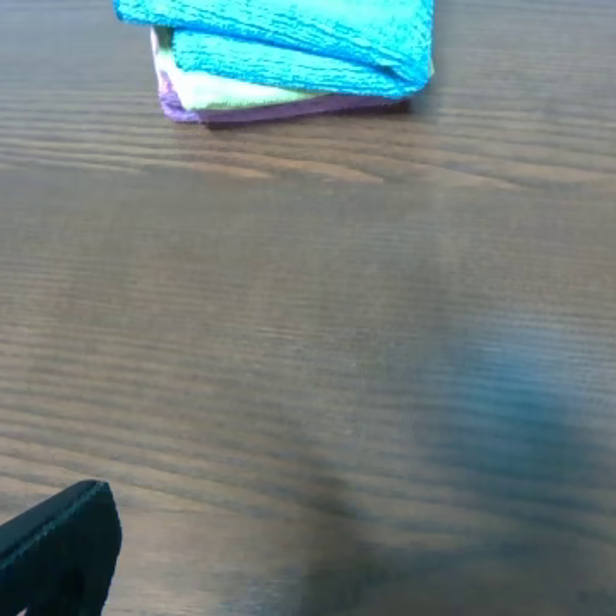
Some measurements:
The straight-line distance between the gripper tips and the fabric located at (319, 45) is 0.25 metres.
